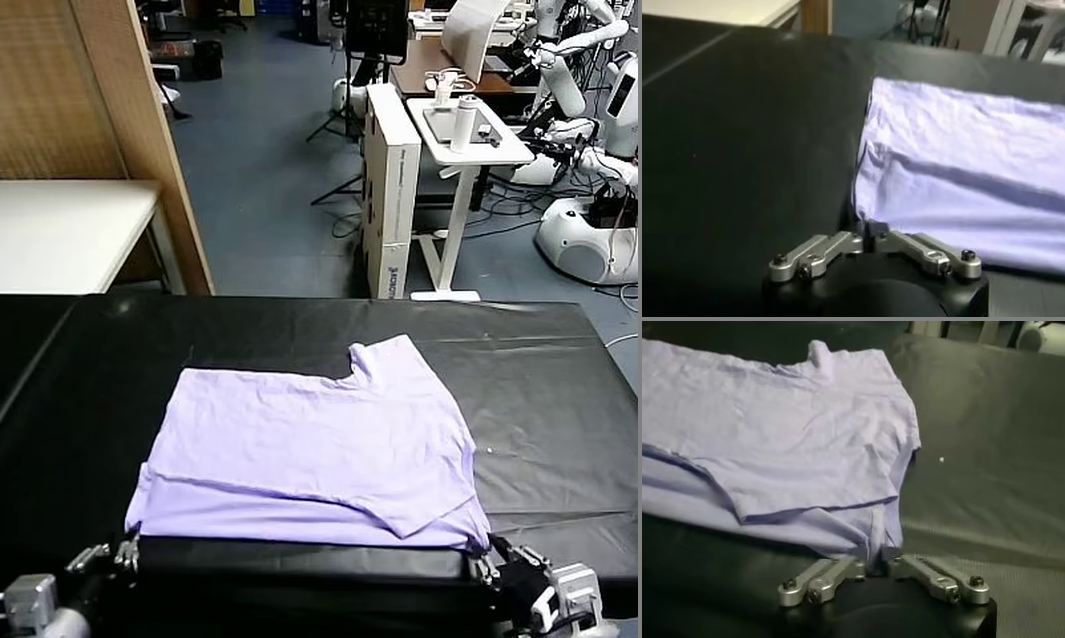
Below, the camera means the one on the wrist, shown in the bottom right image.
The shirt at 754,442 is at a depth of 12.6 inches.
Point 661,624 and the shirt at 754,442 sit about 7.5 inches from each other.
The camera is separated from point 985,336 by 54.2 inches.
